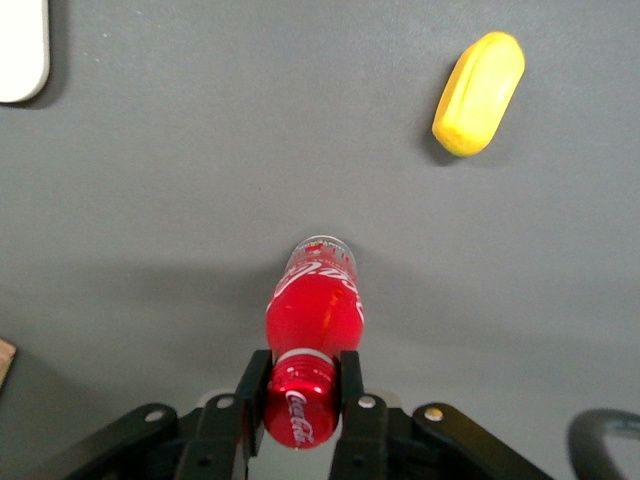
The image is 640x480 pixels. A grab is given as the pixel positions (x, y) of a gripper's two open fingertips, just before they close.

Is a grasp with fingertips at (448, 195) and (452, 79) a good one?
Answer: No

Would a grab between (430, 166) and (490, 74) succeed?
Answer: No

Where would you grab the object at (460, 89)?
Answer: [[412, 98], [525, 101]]

